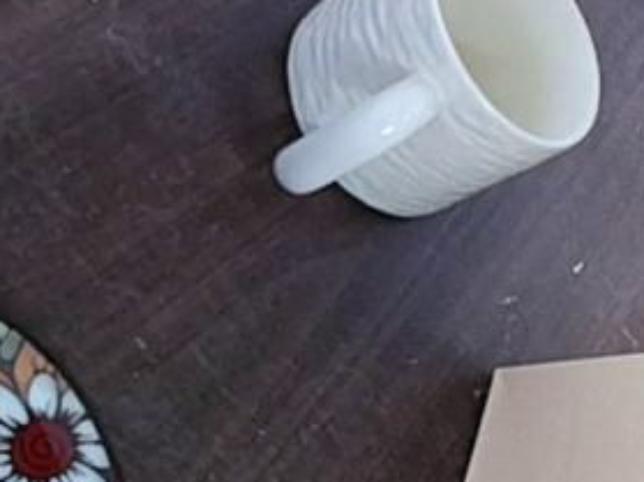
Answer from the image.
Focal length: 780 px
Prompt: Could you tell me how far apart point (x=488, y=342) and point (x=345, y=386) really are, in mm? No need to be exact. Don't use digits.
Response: Eighty-five millimetres

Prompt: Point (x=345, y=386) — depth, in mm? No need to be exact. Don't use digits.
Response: Two hundred ninety-eight millimetres

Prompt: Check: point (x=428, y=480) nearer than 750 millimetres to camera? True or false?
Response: True

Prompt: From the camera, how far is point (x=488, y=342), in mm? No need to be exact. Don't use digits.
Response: Three hundred forty-nine millimetres

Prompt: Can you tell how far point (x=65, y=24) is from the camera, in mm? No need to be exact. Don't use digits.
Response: Two hundred sixty-five millimetres

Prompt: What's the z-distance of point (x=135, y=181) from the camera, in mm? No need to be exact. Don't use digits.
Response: Two hundred sixty-seven millimetres

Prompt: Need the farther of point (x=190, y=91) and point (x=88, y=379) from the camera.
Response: Point (x=190, y=91)

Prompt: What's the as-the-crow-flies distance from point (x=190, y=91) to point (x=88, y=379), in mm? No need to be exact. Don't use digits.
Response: One hundred fifteen millimetres

